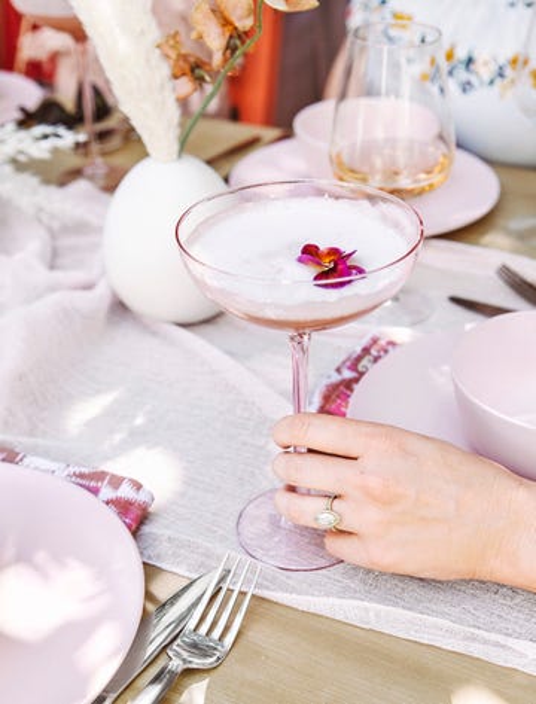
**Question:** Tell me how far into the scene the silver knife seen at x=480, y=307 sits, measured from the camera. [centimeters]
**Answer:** 92.3 cm

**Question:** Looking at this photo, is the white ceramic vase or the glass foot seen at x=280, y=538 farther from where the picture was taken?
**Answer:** The white ceramic vase

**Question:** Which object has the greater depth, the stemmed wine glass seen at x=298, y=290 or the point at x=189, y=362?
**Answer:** The point at x=189, y=362

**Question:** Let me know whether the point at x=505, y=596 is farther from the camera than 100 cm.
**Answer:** No

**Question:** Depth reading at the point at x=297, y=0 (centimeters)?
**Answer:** 79.9 cm

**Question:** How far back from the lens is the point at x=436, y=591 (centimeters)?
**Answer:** 71.3 cm

